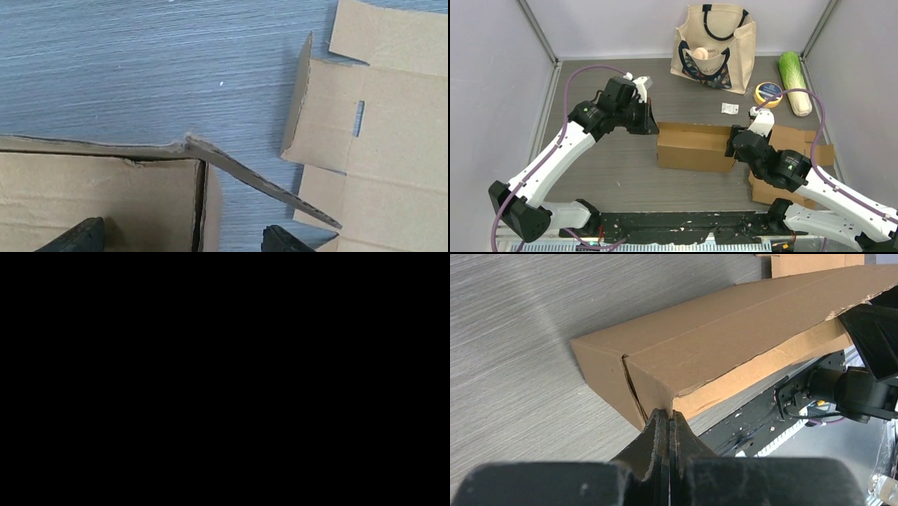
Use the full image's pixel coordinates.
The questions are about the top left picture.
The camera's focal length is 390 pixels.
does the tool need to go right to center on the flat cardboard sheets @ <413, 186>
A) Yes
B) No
A
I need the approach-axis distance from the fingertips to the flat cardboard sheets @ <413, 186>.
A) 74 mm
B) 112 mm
B
